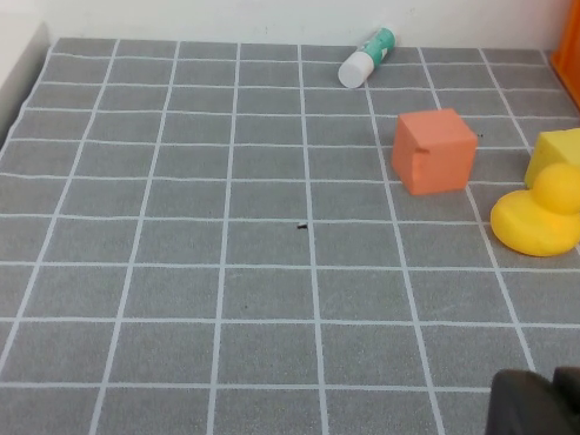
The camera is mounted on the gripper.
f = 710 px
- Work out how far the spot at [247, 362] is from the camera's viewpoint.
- Approximately 327 millimeters.
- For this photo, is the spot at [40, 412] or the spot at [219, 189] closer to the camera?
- The spot at [40, 412], it seems.
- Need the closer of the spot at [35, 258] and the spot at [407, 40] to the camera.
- The spot at [35, 258] is nearer.
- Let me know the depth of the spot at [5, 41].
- Estimated at 539 millimeters.
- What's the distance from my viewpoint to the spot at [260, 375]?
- About 321 millimeters.
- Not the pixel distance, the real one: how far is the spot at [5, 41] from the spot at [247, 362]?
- About 351 millimeters apart.
